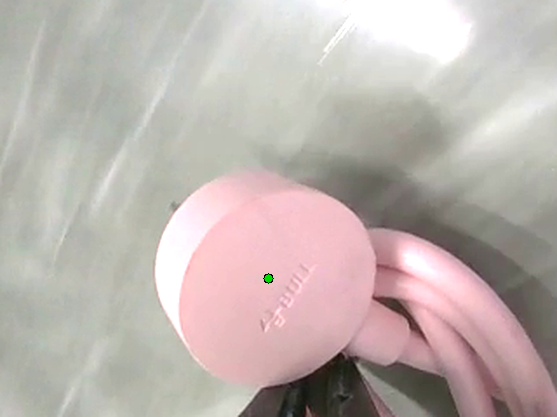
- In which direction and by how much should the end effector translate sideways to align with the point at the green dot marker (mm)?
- The left-right offset of the point at the green dot marker with respect to the end effector is 7 millimeters to the left.
